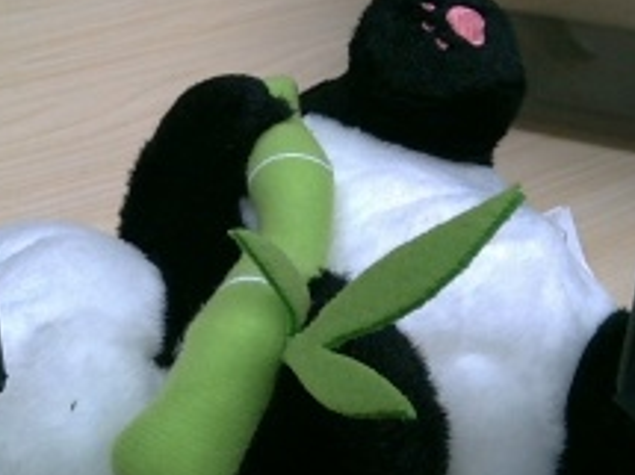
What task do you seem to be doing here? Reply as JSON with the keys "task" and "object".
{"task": "reaching toward or handling a soft toy", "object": "plush panda"}

For this image, is the camera closer to the spot at pixel <137, 10> or not, when compared with the spot at pixel <420, 317>? (yes/no)
No

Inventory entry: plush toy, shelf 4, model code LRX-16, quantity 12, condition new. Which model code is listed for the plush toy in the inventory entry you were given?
LRX-16

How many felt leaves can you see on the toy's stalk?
Three leaves

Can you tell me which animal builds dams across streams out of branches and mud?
The beaver

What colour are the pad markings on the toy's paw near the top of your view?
The pad markings on the paw are pink.

